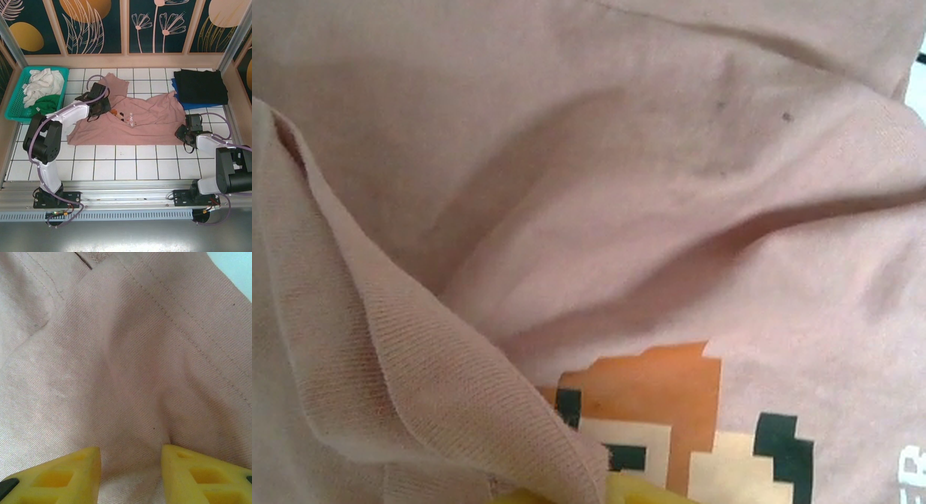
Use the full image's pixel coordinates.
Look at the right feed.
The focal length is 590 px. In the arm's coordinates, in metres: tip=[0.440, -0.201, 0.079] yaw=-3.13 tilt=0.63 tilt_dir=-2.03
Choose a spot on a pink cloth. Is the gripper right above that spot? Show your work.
Pink cloth: at (404, 376)
Where the gripper would land: (505, 438)
Gap right in the picture ≈ -0.029 m
Gap up in the picture ≈ 0.020 m
Picture right, in the arm's axes = (cos(yaw), sin(yaw)) = (cos(-3.13), sin(-3.13)) = (-1.000, -0.012)
Picture up, in the arm's axes = (-sin(yaw), cos(yaw)) = (0.012, -1.000)
Move = gap right × picture right + gap up × picture up = -0.029 × (-1.000, -0.012) + 0.020 × (0.012, -1.000) = (0.029, -0.020) m
Goal = tip + move = (0.440, -0.201) + (0.029, -0.020) = (0.469, -0.221) m
Distance to move = √(0.029² + (-0.020)²) = 0.035 m
Lined up (within 0.02 m)? 0.035 ≥ 0.02, so no
